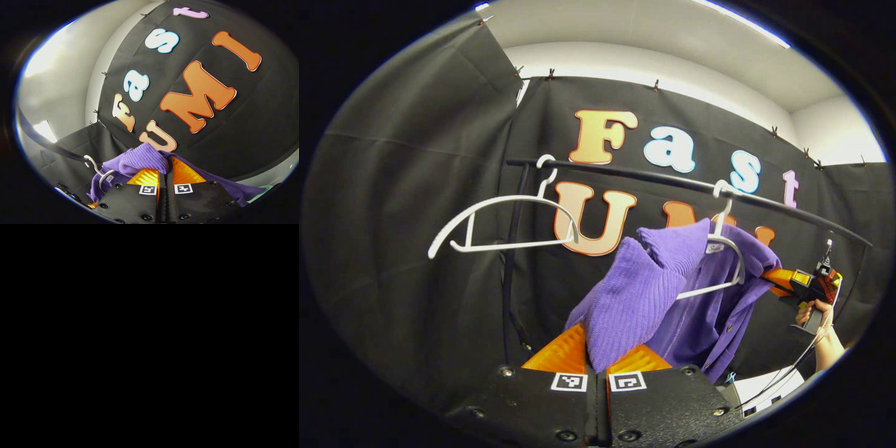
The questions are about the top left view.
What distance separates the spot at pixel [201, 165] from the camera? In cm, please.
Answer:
62.6 centimeters.
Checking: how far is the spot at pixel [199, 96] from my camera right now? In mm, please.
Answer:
486 millimeters.
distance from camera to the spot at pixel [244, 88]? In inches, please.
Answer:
13.0 inches.
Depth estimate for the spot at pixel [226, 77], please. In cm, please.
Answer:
37.8 centimeters.
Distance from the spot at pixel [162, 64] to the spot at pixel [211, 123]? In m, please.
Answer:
0.498 meters.
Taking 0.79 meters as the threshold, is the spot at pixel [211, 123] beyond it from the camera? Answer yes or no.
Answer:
No.
